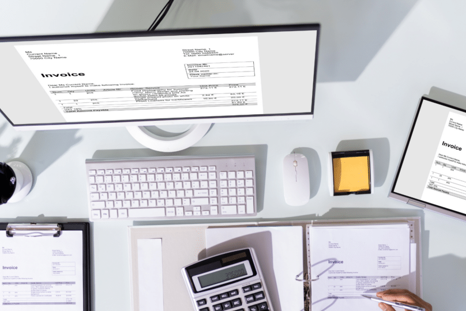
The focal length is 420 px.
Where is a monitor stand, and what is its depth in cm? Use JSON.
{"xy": [169, 140], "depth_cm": 87.3}
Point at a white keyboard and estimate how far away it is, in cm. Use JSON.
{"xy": [171, 188], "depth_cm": 86.6}
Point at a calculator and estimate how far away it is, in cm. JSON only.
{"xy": [230, 291], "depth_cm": 85.4}
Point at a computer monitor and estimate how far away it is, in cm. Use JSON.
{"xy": [147, 77], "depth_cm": 66.2}
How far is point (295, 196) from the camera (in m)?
0.848
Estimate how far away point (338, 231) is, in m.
0.864
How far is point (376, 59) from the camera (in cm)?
85.0
